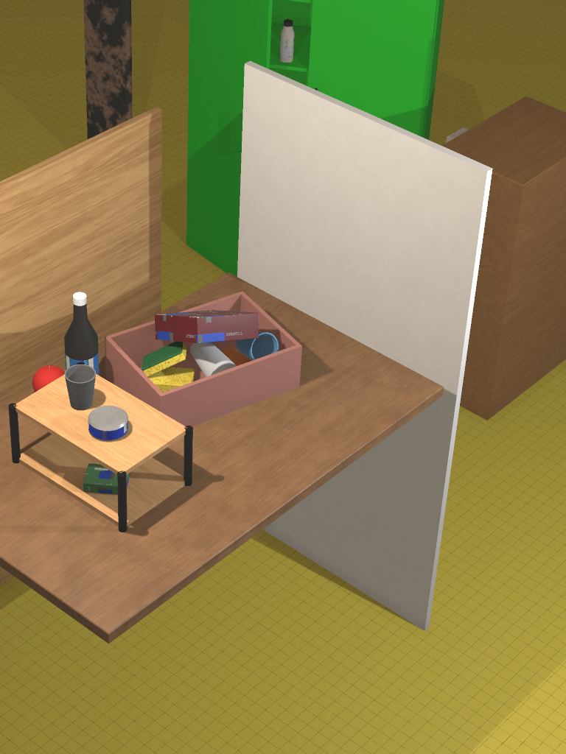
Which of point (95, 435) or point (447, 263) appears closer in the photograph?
point (95, 435)

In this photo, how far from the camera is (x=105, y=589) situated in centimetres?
343.7

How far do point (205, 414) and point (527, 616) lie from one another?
4.202 ft

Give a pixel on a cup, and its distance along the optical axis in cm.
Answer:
(210, 358), 390.8 cm

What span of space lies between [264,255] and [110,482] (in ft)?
3.053

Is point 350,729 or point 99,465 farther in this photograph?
point 350,729

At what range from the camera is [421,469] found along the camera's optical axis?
168.84 inches

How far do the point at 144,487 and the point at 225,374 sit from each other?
0.341 m

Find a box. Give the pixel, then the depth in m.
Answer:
(206, 326), 3.814 m

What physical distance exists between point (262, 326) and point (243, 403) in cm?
22.4

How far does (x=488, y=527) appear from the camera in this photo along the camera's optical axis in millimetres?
4920

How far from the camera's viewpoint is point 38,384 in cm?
387.7

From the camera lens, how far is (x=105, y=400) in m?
3.678

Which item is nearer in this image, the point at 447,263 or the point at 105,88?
the point at 447,263

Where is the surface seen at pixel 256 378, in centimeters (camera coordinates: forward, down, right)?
(390.3, 0.4, -6.1)

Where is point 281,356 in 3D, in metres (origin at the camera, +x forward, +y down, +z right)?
(3.909, -0.047, -0.004)

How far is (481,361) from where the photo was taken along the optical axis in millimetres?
5214

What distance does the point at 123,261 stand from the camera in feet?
14.552

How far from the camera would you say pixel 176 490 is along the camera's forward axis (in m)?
3.685
